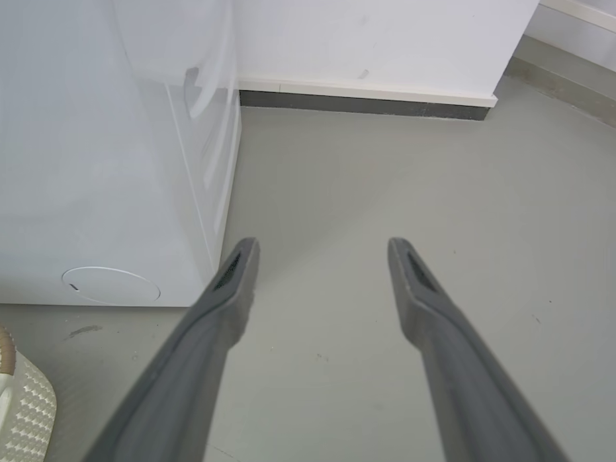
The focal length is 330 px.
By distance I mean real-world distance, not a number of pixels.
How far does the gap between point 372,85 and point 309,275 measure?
0.556 m

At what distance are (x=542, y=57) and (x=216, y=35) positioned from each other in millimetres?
1221

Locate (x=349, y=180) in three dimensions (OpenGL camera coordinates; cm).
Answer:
(9.1, 11.3, -72.5)

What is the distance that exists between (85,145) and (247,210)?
1.319 feet

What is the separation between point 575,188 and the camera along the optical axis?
76.4 centimetres

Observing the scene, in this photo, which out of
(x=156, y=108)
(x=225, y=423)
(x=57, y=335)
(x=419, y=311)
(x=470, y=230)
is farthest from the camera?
(x=470, y=230)

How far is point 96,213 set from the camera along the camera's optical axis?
315mm

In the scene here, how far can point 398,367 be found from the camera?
0.473 meters

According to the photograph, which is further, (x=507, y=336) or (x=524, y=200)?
(x=524, y=200)

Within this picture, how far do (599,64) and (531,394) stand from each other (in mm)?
1339

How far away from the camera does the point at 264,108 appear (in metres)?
0.886

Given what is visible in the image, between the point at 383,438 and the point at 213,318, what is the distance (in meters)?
0.432

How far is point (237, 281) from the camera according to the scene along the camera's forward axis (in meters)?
0.092

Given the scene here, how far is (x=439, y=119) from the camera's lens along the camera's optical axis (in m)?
0.909

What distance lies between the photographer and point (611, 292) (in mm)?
578

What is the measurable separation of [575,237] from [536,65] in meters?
0.761

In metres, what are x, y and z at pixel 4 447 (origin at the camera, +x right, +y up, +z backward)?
(-0.274, -0.196, -0.288)

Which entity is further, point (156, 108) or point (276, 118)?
point (276, 118)

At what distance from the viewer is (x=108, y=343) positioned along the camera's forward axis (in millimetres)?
469

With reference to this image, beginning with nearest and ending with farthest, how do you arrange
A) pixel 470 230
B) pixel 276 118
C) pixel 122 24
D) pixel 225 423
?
pixel 122 24 < pixel 225 423 < pixel 470 230 < pixel 276 118

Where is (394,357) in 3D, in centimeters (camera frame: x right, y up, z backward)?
(12.7, -18.7, -48.3)

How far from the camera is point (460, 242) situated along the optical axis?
63.0 cm

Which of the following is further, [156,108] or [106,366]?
[106,366]
